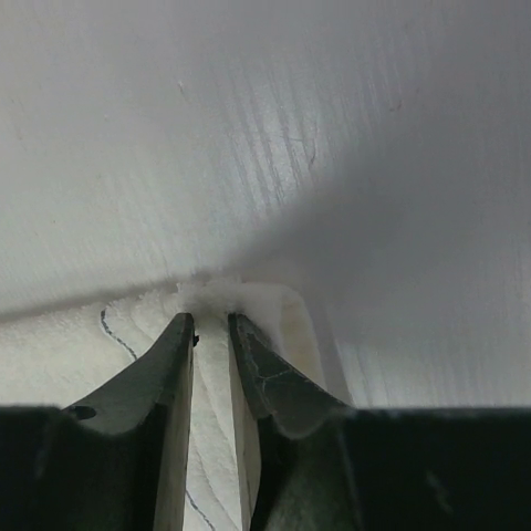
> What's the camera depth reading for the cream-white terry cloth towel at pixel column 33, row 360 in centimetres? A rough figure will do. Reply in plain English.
That's 22 cm.
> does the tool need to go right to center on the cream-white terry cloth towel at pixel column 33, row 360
no
